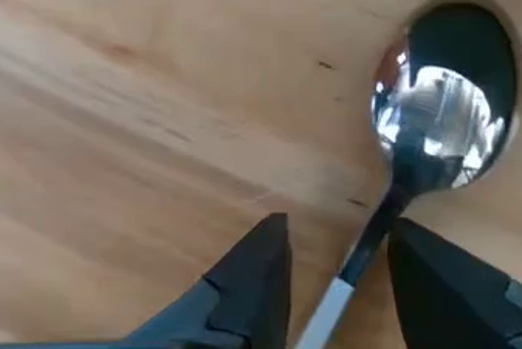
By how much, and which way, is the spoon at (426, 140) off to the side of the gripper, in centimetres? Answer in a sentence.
The lateral move that lines the hand up with the spoon at (426, 140) is 1.3 centimetres right.
